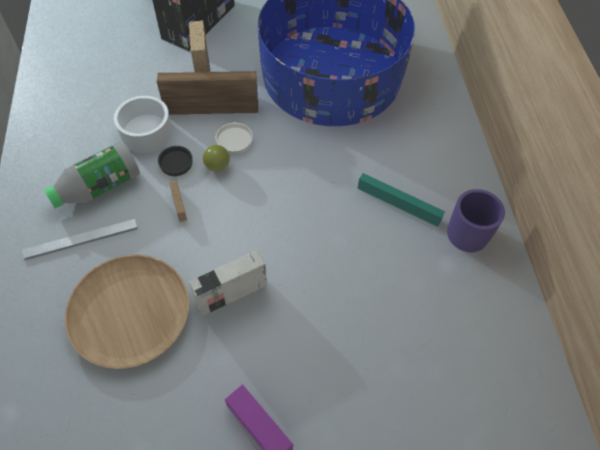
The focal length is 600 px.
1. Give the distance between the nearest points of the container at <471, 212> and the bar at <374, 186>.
~1.0 cm
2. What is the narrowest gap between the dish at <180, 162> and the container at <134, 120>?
~1.3 cm
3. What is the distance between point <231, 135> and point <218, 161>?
~7.9 cm
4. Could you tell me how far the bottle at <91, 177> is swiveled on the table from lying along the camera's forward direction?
~52 degrees
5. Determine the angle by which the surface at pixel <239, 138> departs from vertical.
~90 degrees
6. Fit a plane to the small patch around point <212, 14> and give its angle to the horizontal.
~90 degrees
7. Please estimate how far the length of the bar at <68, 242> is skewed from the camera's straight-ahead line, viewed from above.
~69 degrees
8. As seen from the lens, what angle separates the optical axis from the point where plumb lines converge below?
~32 degrees
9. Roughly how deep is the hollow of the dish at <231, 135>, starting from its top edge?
~0.9 cm
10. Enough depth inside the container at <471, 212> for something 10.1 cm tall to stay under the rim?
no
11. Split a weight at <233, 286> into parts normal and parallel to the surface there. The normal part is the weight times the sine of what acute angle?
~0 degrees
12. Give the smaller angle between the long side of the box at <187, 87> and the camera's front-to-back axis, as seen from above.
~86 degrees
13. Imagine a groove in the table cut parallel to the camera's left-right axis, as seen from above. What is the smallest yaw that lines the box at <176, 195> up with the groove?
~72 degrees
